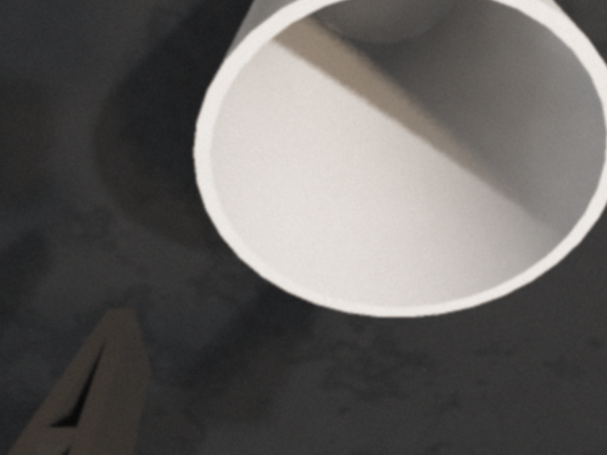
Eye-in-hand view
**What's the forward offset of the cup at (404, 110) from the fingertips along the tool axis?**
Approximately 96 mm

**Which of the spot at pixel (233, 347) and the spot at pixel (446, 129) sits nearer to my fingertips?**
The spot at pixel (446, 129)

